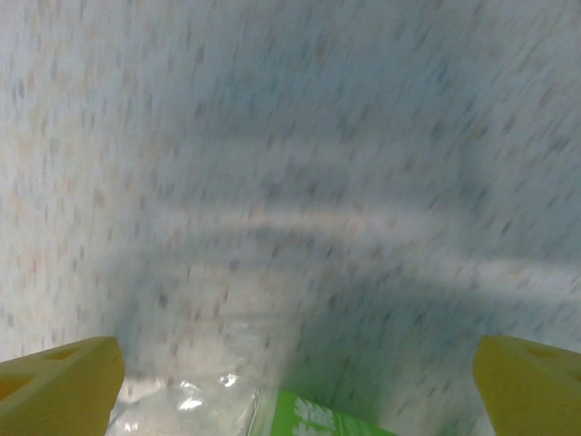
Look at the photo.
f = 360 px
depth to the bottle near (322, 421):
10.8 centimetres
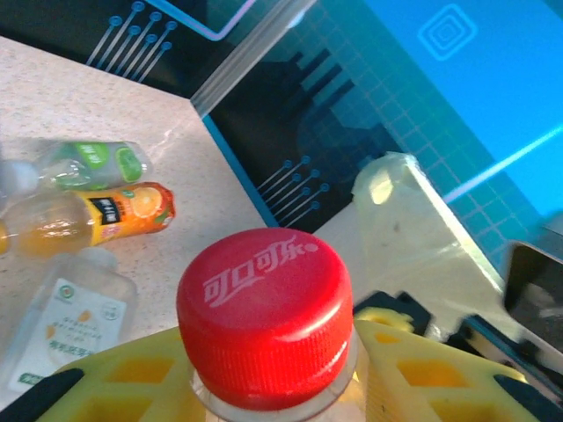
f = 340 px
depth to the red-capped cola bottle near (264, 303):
5.5 centimetres
